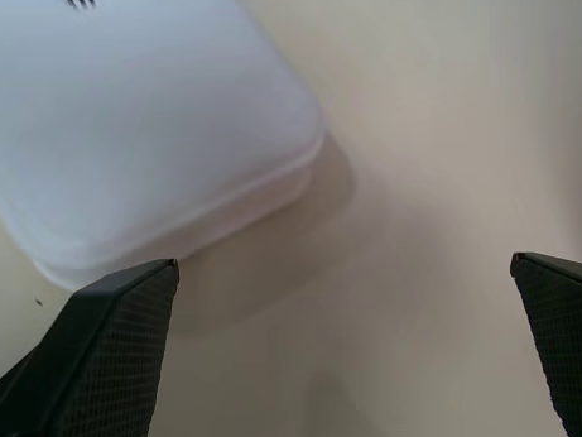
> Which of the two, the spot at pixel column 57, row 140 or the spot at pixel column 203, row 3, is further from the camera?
The spot at pixel column 203, row 3
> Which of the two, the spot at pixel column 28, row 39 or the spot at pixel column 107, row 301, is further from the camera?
The spot at pixel column 28, row 39
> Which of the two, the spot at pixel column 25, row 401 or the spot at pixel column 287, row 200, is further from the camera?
The spot at pixel column 287, row 200
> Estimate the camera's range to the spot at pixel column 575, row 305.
About 7.6 cm
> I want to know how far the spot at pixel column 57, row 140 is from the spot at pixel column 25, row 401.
About 6.7 cm
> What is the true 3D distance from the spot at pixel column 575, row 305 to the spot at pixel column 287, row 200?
About 8.3 cm
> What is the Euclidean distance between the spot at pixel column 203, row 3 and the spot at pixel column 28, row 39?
About 4.4 cm
